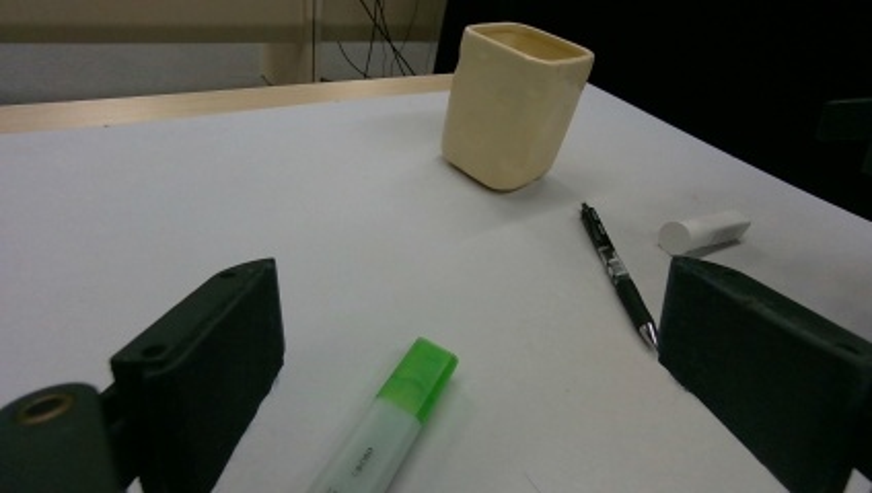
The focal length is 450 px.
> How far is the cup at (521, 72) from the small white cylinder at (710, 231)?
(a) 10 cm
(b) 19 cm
b
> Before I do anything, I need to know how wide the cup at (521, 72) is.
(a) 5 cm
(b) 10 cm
b
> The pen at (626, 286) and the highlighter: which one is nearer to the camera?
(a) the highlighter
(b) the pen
a
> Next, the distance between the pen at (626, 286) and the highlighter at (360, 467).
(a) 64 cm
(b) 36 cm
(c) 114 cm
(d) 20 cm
d
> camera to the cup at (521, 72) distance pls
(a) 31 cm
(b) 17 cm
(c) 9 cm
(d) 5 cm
a
